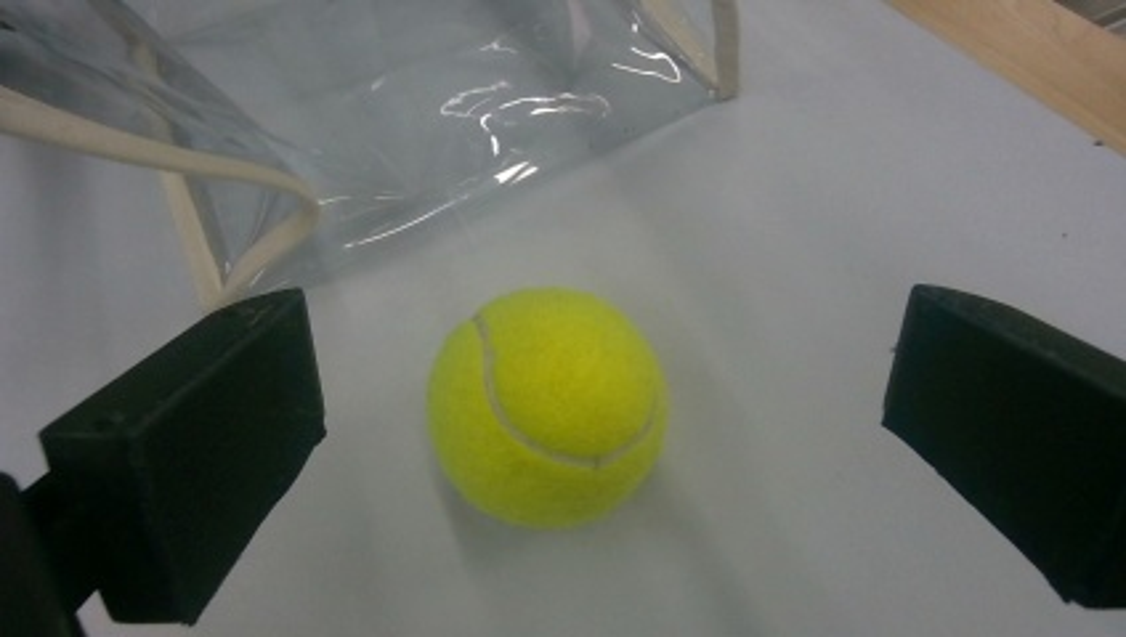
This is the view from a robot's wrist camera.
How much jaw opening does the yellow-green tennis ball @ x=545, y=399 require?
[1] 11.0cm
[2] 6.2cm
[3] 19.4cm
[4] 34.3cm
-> 2
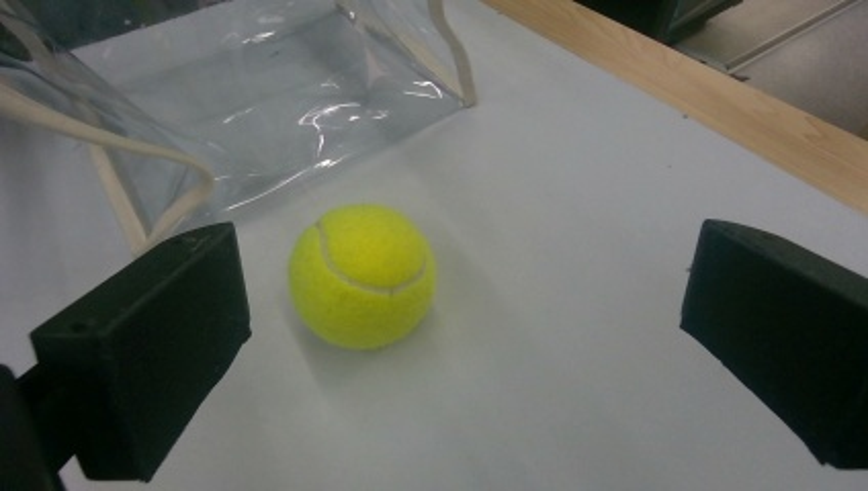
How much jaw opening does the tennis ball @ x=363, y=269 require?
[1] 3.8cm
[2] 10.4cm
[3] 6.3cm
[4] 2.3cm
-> 3
